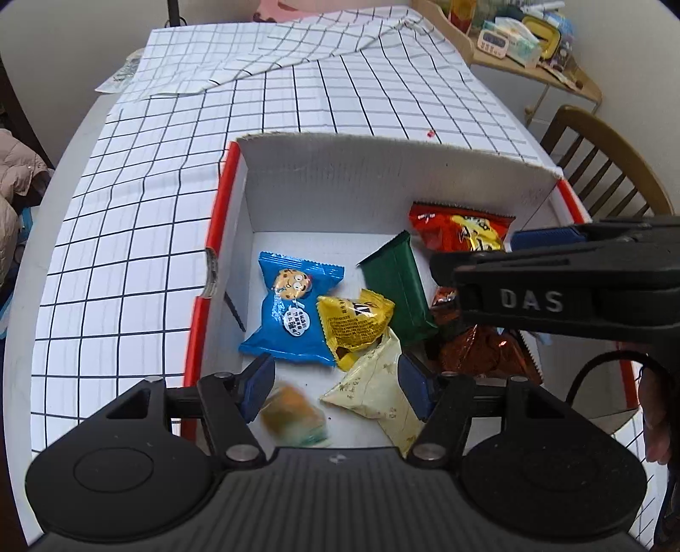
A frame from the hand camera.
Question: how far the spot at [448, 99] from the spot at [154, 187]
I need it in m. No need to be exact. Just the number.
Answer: 0.48

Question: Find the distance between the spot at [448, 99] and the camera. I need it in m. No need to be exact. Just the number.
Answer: 0.46

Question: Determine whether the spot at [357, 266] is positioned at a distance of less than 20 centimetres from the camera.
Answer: No.

